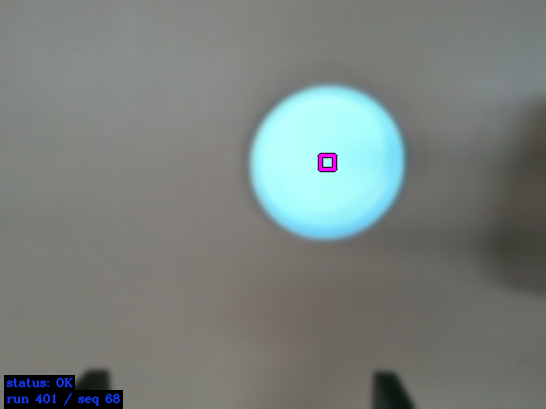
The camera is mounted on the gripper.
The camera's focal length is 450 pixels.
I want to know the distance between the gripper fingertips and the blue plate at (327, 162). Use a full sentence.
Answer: The blue plate at (327, 162) sits 42 cm from the gripper's fingertips.
